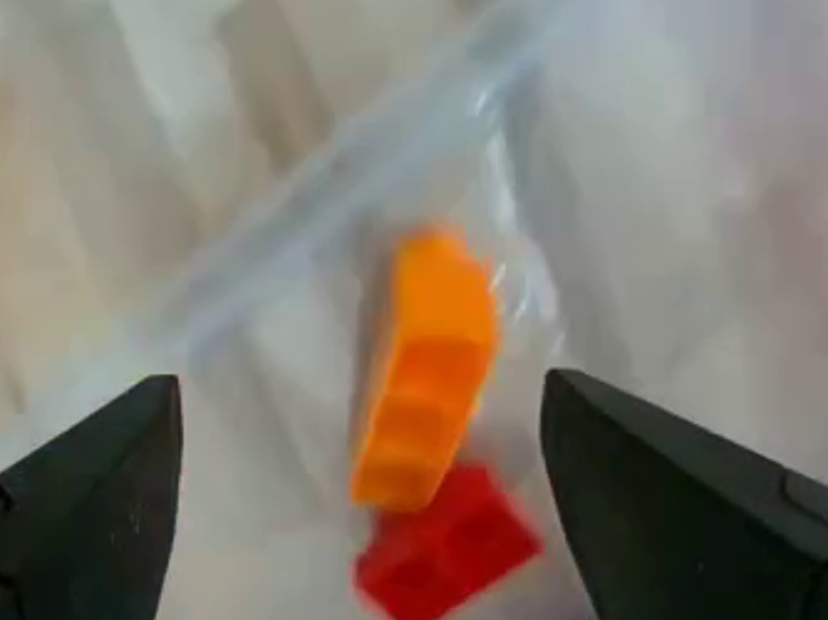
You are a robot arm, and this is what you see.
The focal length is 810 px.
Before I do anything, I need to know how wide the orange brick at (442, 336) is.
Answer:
3.3 cm
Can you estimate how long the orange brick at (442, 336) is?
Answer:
10.1 cm
